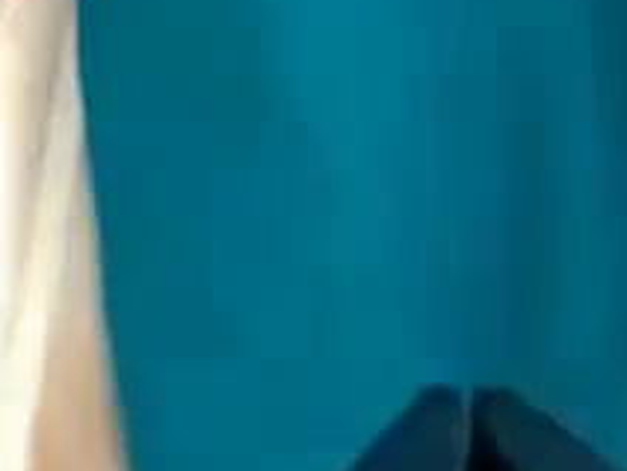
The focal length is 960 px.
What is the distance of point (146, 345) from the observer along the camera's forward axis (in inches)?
7.36

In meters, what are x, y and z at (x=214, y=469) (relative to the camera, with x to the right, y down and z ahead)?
(-0.018, 0.044, 0.182)

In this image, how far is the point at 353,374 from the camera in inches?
7.18

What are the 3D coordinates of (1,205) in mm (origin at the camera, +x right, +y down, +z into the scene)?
(-60, -5, 193)

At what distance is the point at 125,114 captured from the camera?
19.2 centimetres

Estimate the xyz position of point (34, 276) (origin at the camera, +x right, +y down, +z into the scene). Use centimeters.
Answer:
(-5.3, 0.8, 19.1)

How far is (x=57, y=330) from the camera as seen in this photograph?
0.189 meters

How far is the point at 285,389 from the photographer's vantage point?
183mm

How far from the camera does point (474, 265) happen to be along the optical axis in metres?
0.183

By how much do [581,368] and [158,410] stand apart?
8.1cm

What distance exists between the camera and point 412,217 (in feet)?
0.605

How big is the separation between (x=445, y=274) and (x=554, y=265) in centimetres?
2.1

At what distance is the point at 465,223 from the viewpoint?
184 millimetres

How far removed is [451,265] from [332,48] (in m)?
0.048

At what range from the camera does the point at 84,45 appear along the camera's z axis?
0.638ft
